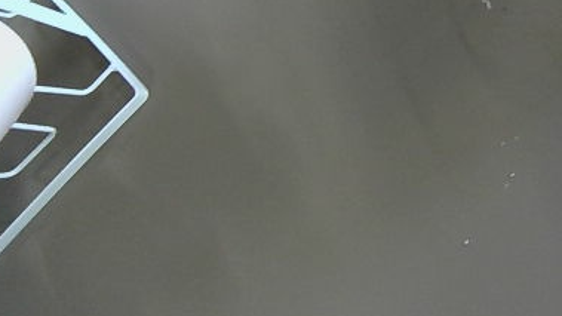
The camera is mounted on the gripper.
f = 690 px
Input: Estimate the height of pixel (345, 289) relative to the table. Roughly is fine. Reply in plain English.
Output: Measured up from the table, pixel (345, 289) is at 0 cm.
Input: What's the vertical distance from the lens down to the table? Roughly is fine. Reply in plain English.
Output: The camera is 42 cm above the table.
